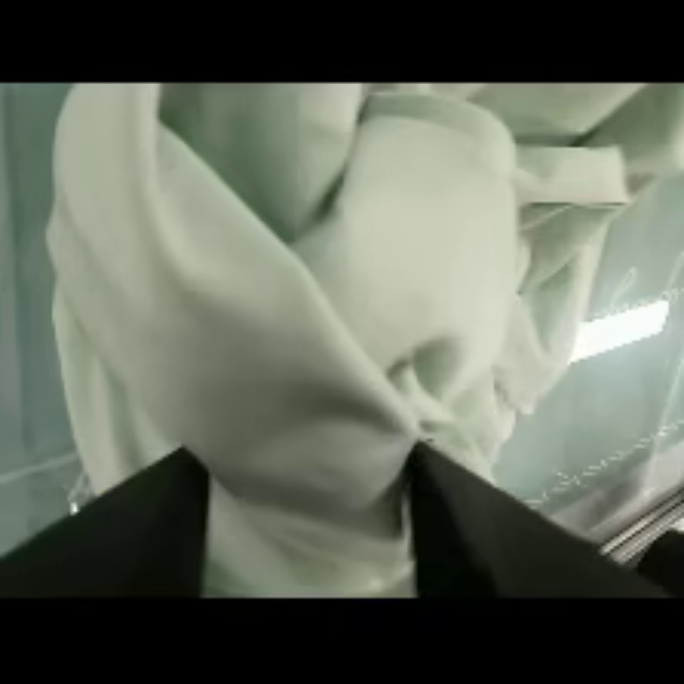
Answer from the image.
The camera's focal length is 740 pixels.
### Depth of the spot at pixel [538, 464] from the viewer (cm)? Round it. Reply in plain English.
Measured from the camera, the spot at pixel [538, 464] is 42 cm away.

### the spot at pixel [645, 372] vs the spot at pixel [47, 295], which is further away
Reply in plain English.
Of the spot at pixel [645, 372] and the spot at pixel [47, 295], the more remote from the camera is the spot at pixel [645, 372].

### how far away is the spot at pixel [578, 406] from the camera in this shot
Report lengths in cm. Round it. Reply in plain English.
The spot at pixel [578, 406] lies at roughly 44 cm from the camera.

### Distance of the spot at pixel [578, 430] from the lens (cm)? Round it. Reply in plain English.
The z-distance from the camera to the spot at pixel [578, 430] is 45 cm.

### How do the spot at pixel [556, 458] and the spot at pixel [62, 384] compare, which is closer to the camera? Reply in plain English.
Between the spot at pixel [62, 384] and the spot at pixel [556, 458], the nearer to the camera turns out to be the spot at pixel [62, 384].

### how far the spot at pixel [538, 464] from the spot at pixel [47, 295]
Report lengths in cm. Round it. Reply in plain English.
Measured point to point, the spot at pixel [538, 464] and the spot at pixel [47, 295] are 31 cm apart.

